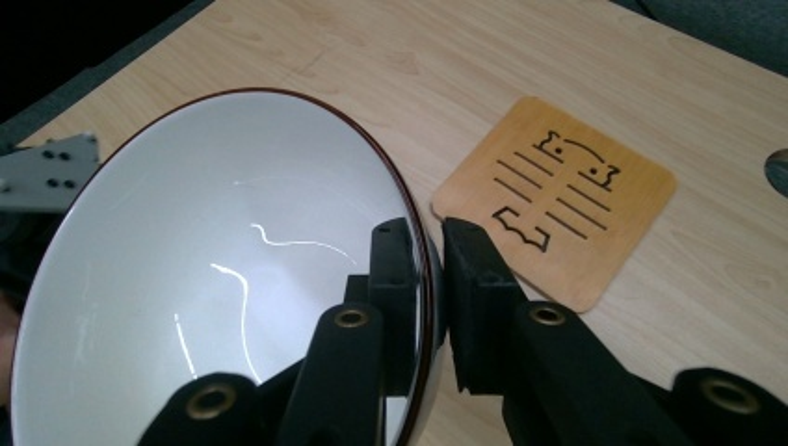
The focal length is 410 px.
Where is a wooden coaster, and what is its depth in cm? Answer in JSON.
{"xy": [565, 196], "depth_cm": 31.0}
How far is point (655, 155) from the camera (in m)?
0.323
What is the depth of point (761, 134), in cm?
32.2
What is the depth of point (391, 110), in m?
0.365
